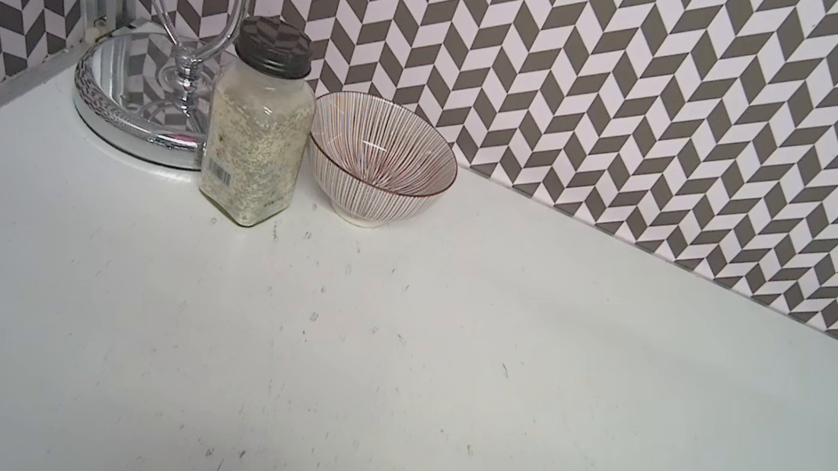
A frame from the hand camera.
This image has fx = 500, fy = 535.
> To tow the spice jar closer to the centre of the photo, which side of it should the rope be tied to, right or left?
Right.
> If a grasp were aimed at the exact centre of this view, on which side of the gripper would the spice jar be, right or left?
Left.
